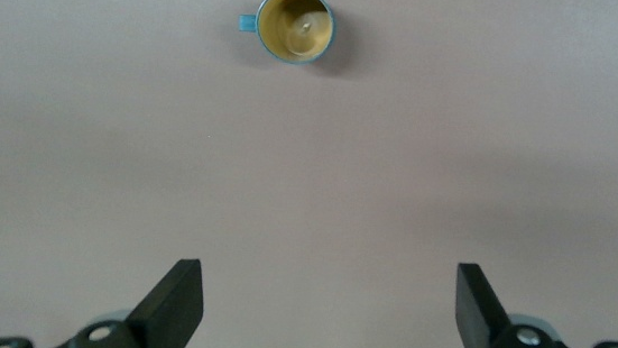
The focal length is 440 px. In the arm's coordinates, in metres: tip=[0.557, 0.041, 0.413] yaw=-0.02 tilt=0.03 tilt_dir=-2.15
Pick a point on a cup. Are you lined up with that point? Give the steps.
Cup: pixel (295, 25)
Spot straight below the gripper: (355, 114)
Error right in the image ≈ -0.075 m
Error up in the image ≈ 0.117 m
Image right, in the arm's axes = (cos(yaw), sin(yaw)) = (cos(-0.02), sin(-0.02)) = (1.000, -0.020)
Image up, in the arm's axes = (-sin(yaw), cos(yaw)) = (0.020, 1.000)
Move = error right · image right + error up · image up = -0.075 · (1.000, -0.020) + 0.117 · (0.020, 1.000) = (-0.073, 0.119) m
New position = tip + move = (0.557, 0.041) + (-0.073, 0.119) = (0.484, 0.160) m
Length of the move = √((-0.073)² + 0.119²) = 0.140 m
Lined up (within 0.02 m)? 0.140 ≥ 0.02, so no
